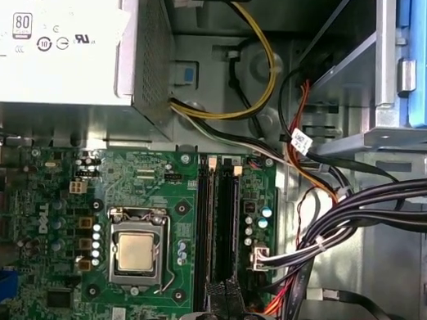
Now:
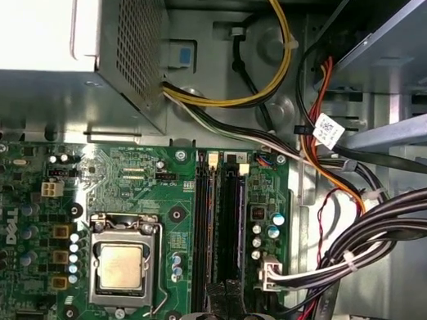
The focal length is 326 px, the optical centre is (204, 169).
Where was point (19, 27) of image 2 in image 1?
[79, 75]
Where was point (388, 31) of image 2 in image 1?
[345, 66]
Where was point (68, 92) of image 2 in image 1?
[106, 115]
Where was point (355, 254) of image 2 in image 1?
[325, 237]
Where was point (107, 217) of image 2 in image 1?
[124, 210]
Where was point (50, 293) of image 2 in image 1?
[75, 274]
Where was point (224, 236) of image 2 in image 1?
[221, 226]
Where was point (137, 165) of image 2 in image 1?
[148, 167]
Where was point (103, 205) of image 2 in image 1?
[120, 200]
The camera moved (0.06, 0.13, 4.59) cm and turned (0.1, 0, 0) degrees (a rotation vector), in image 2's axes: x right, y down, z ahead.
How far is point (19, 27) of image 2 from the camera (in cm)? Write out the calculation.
Match in image 1: (79, 75)
Lens distortion: small
Without the rotation = (79, 75) rotated by (-0.1, 0, 0) degrees = (79, 76)
Disparity in x = 79 - 19 = 60 px
Pixels from centre = 79 - 204 = -125 px
Depth = (focal length · move right - pixels from centre · move ahead) / disparity = (326 · 0.06 - (-125) · 4.59) / 60 = (19.56 - (-573.75)) / 60 = 593.31 / 60 = 9.9 cm
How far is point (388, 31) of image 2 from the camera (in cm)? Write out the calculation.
Match in image 1: (345, 66)
Lens distortion: small
Without the rotation = (345, 66) rotated by (-0.1, 0, 0) degrees = (345, 67)
Disparity in x = 345 - 388 = -43 px
Pixels from centre = 345 - 204 = 141 px
Depth = (focal length · move right - pixels from centre · move ahead) / disparity = (326 · 0.06 - 141 · 4.59) / (-43) = (19.56 - 647.19) / (-43) = -627.63 / (-43) = 14.6 cm
